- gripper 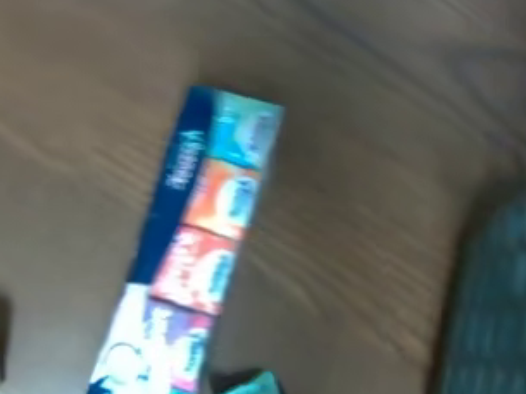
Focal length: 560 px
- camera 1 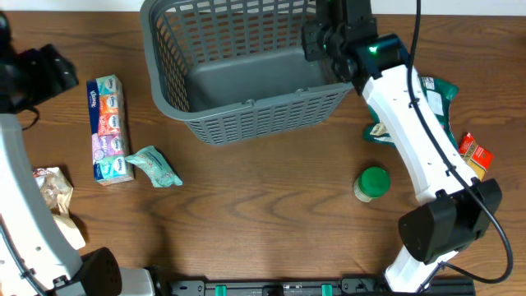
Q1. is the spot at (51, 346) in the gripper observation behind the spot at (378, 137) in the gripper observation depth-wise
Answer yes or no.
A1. No.

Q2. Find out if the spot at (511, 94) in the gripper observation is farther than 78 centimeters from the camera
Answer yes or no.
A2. No.

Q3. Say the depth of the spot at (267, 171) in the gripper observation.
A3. ~47.6 centimeters.

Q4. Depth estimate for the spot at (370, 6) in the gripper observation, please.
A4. ~52.7 centimeters.

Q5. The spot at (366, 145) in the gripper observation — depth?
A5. ~49.7 centimeters.

